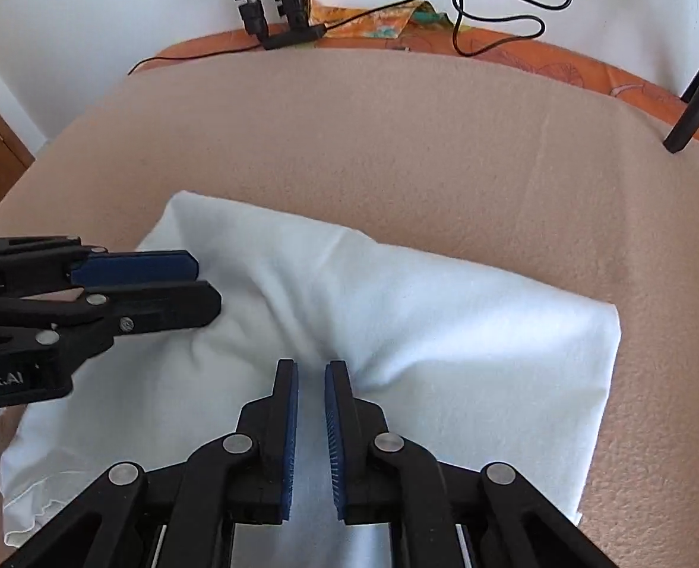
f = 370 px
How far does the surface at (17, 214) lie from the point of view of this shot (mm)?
265
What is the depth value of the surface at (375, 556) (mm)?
94
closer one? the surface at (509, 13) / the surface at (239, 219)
surface at (239, 219)
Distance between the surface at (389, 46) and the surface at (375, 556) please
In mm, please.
350
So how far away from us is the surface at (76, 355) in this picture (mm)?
84
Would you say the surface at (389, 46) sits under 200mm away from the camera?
no
